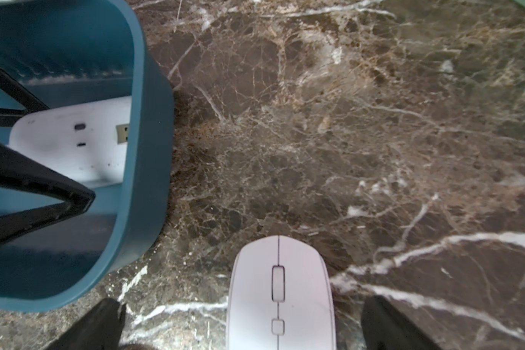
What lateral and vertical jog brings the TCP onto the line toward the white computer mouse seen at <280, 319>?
21 millimeters right, 38 millimeters down.

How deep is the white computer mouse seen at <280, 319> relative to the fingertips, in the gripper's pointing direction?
24 millimeters.

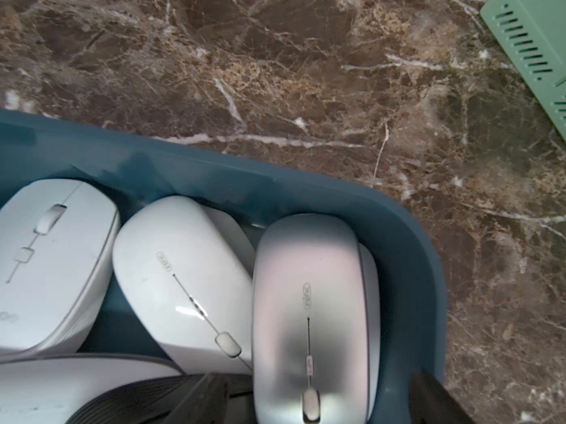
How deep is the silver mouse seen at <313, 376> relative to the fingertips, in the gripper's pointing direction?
24 millimeters.

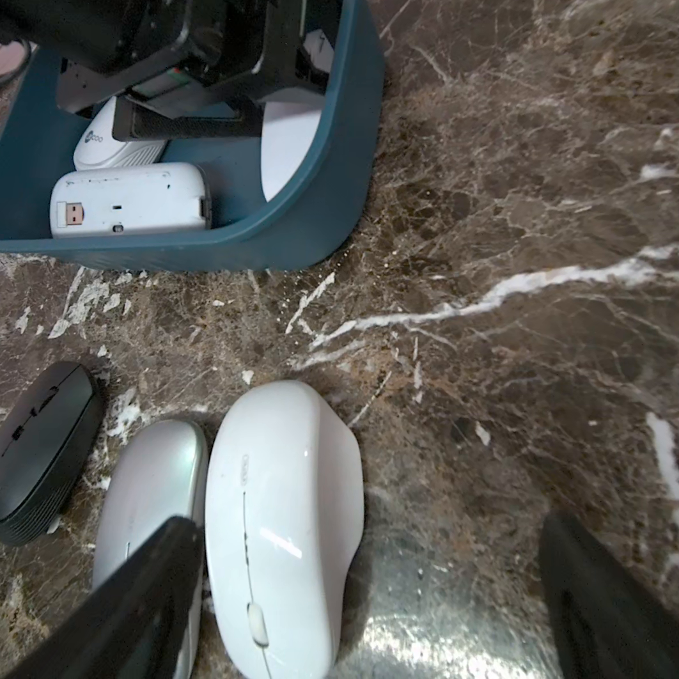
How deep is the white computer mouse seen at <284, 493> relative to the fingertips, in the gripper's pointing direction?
55 millimeters.

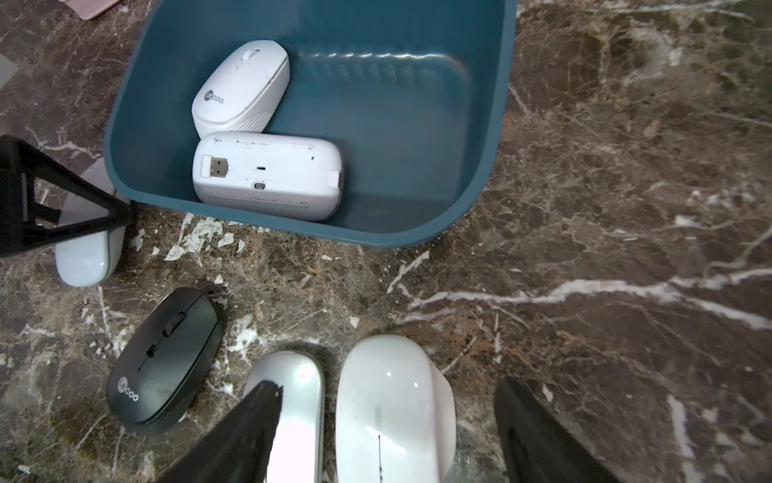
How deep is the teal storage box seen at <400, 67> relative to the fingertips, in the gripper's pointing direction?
185 millimeters.

